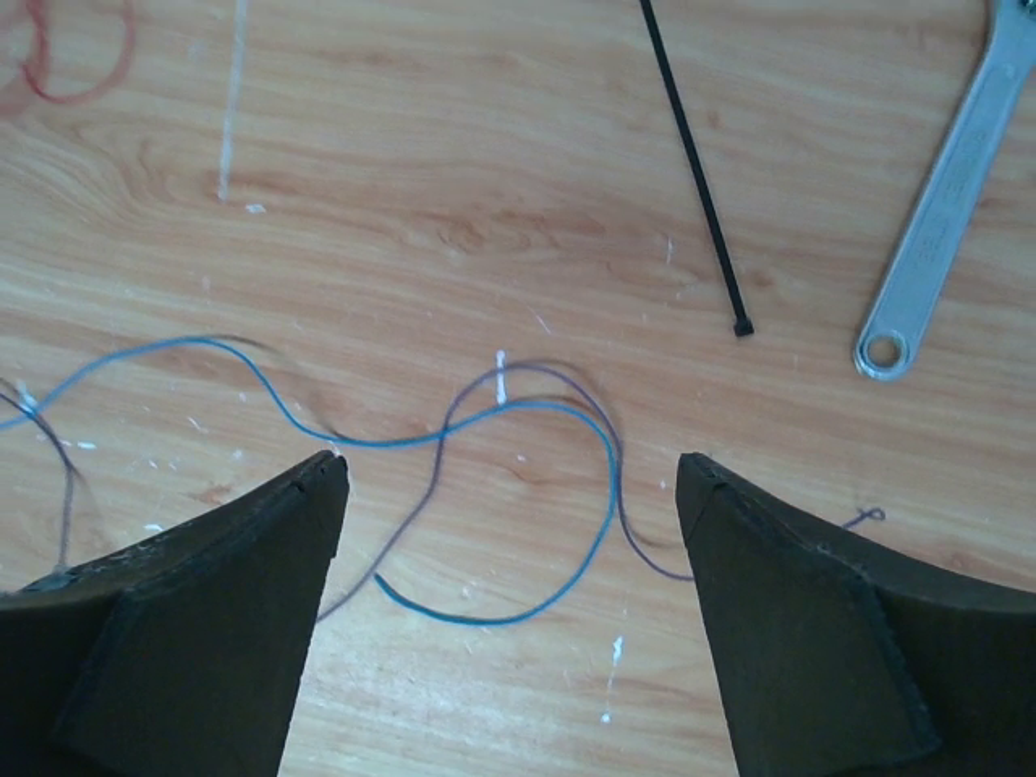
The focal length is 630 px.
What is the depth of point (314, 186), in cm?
32.6
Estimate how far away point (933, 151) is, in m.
0.303
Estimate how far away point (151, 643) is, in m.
0.073
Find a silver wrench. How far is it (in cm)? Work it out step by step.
Location: (947, 195)
Edges: (927, 178), (978, 199)
Size in the image = √((978 - 927)² + (199 - 178)²) = 55 px
True size ≈ 2.5 cm
Depth = focal length × true size / size in the image = 630 × 2.5 / 55 = 28.6 cm
